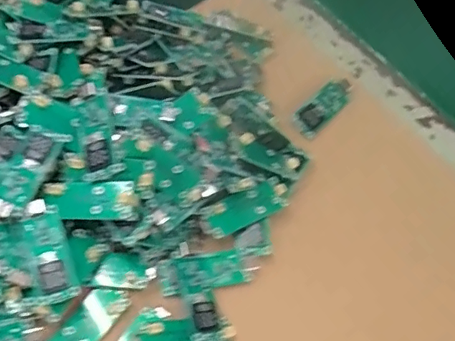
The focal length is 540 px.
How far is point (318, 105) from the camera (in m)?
0.345
